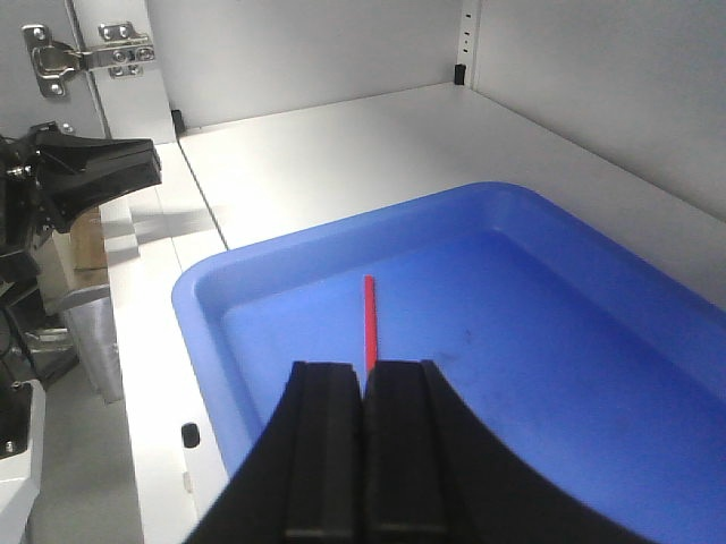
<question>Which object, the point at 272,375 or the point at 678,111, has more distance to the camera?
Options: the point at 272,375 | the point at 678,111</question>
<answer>the point at 678,111</answer>
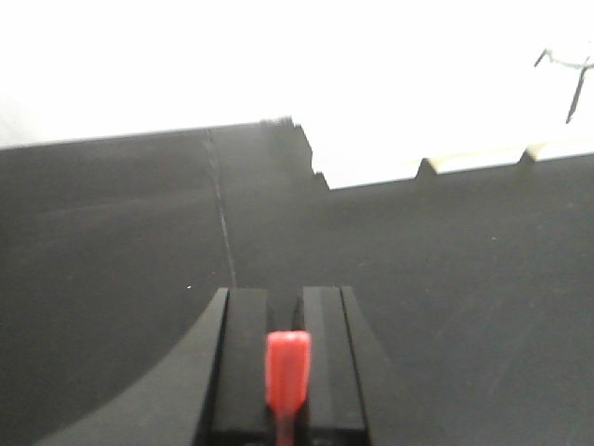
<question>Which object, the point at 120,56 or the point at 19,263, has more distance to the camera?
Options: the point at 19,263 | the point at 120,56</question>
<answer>the point at 120,56</answer>
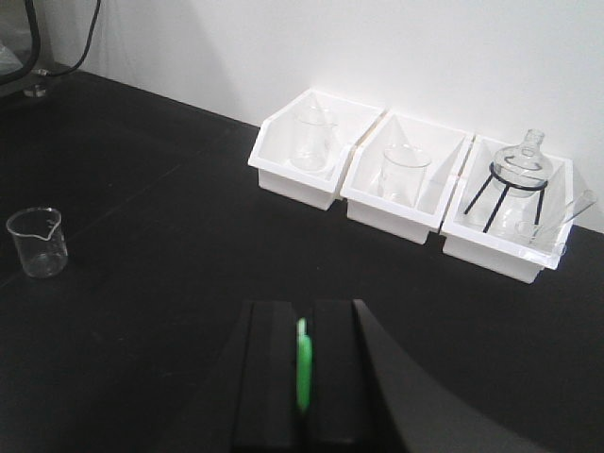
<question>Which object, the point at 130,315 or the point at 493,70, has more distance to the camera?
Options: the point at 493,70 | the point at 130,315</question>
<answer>the point at 493,70</answer>
